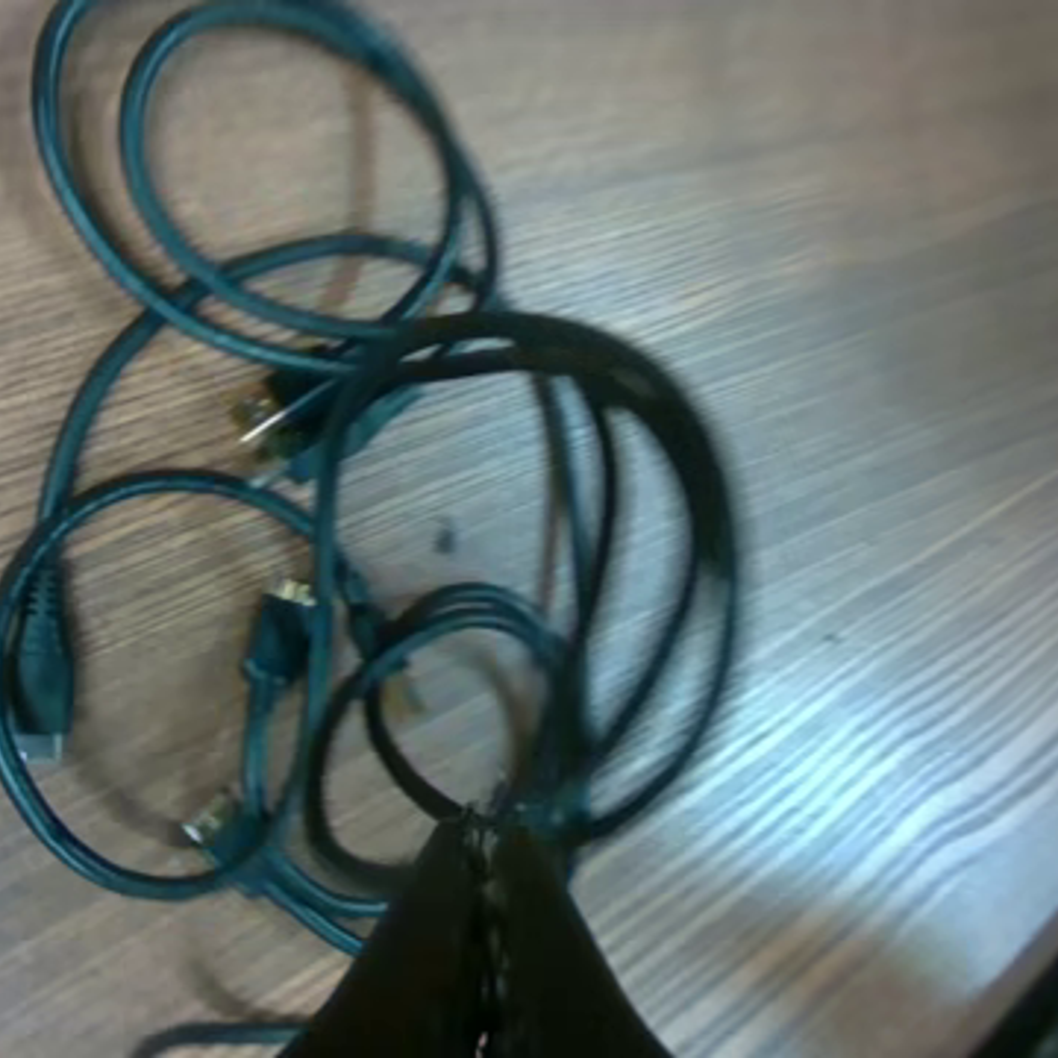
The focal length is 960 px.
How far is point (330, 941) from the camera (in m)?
0.259
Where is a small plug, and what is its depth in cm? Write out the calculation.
Position in the image: (42, 645)
Edges: (44, 565), (44, 759)
Size in pixels = 759 - 565 = 194 px
Actual size ≈ 4.5 cm
Depth = focal length · actual size / size in pixels = 960 · 4.5 / 194 = 22.3 cm
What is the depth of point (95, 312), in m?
0.227
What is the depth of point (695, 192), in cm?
32.3
